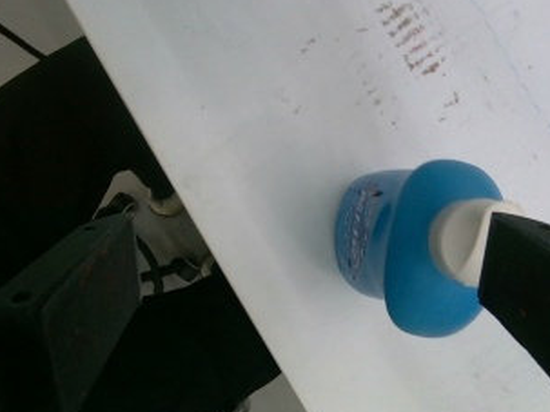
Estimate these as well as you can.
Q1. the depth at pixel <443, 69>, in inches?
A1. I'd say 13.2 in.

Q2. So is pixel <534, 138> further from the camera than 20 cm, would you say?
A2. Yes

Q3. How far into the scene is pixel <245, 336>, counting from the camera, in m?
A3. 0.463 m, roughly.

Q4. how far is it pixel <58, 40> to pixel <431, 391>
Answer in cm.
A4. Best guess: 113.6 cm.

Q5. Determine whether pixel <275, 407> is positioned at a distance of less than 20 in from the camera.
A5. No

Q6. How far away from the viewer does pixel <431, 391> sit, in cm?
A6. Roughly 33.4 cm from the viewpoint.

